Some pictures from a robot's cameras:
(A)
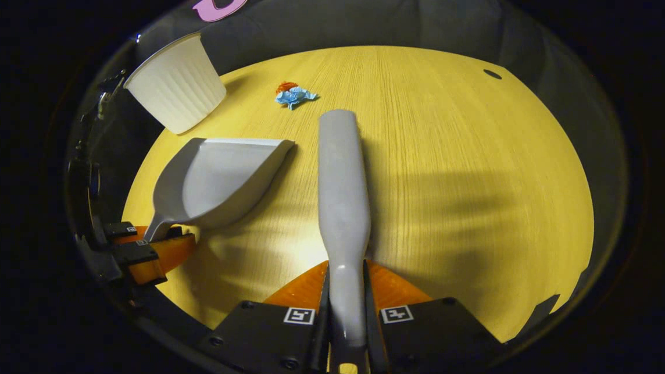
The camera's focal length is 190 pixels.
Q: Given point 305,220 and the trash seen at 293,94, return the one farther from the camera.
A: trash seen at 293,94
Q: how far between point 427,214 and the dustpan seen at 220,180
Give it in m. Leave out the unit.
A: 0.260
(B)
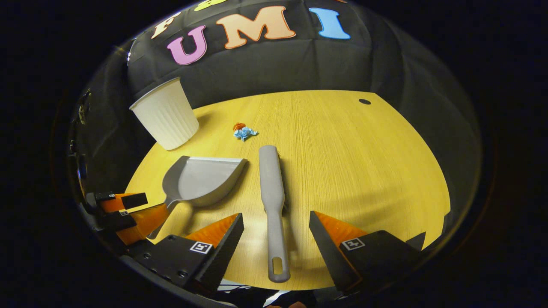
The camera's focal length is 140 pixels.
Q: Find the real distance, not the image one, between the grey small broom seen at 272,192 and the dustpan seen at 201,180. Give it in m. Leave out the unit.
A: 0.204
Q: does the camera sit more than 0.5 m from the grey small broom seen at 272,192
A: No.
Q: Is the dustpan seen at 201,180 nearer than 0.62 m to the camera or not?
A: Yes.
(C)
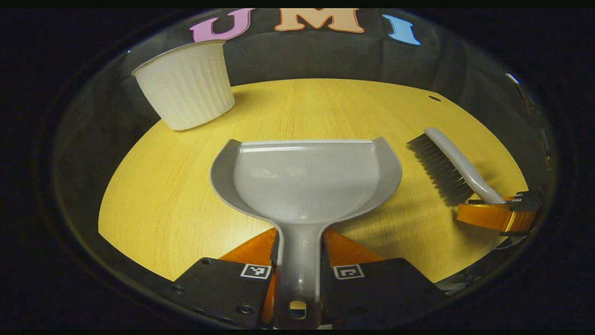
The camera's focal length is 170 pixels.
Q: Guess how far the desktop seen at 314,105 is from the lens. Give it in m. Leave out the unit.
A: 0.292
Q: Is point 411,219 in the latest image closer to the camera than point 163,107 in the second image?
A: Yes.
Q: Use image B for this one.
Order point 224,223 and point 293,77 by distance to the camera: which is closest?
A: point 224,223
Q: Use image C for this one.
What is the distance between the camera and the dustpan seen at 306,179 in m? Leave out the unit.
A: 0.167
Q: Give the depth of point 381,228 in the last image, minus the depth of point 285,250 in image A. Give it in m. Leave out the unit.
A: -0.041
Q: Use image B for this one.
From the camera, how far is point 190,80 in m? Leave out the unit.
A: 0.567
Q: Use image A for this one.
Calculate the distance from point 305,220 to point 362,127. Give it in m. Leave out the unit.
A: 0.145
